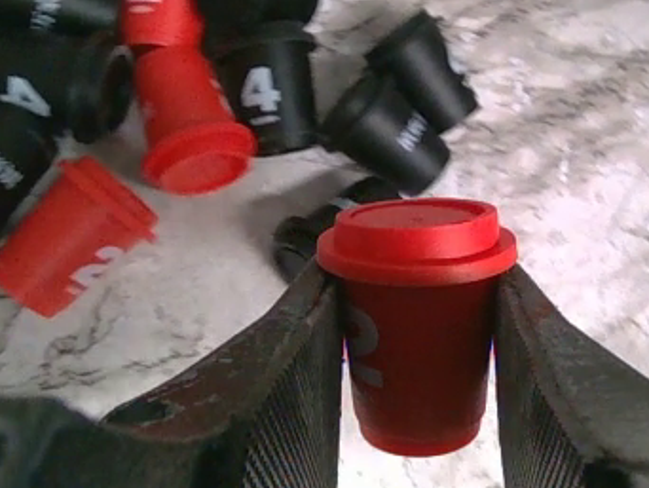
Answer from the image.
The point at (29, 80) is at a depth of 9.2in.
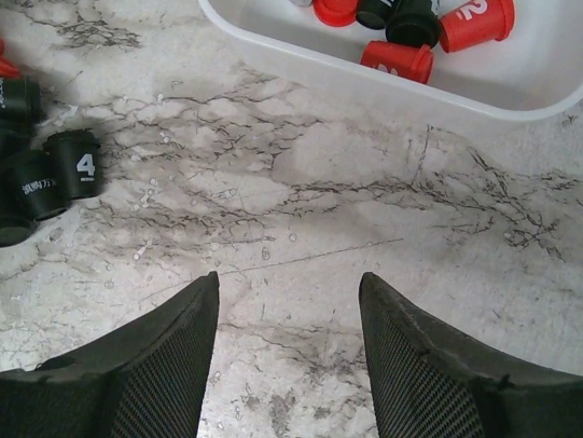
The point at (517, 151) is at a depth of 11.5in.
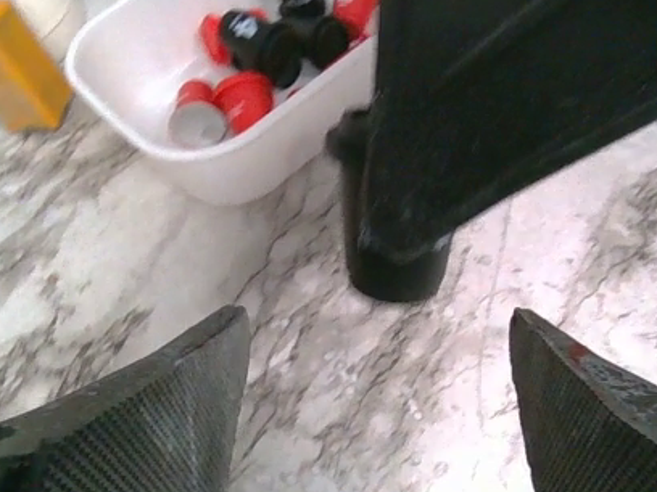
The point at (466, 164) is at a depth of 4.0in.
